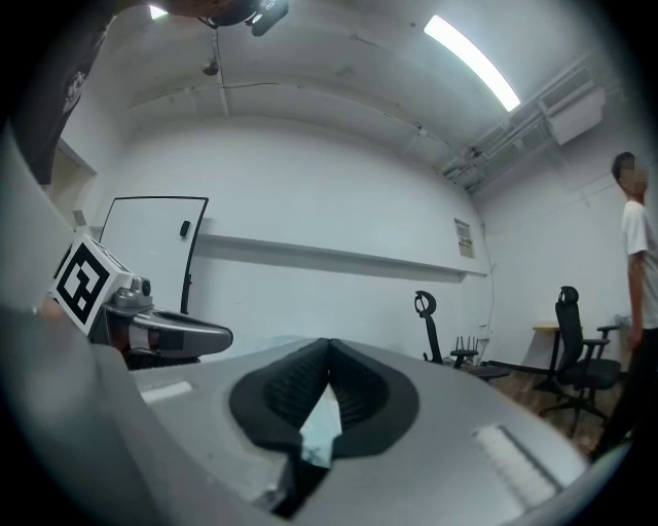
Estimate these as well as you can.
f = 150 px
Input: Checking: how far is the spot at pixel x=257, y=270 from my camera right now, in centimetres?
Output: 124 cm.
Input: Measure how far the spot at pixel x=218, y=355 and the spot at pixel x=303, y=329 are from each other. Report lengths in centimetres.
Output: 72 cm.
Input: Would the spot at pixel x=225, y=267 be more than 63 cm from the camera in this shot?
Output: Yes.
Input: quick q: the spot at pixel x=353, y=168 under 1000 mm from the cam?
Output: No.
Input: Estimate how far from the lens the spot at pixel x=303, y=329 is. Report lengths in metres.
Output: 1.25 m.
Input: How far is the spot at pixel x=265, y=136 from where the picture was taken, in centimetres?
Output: 135 cm.
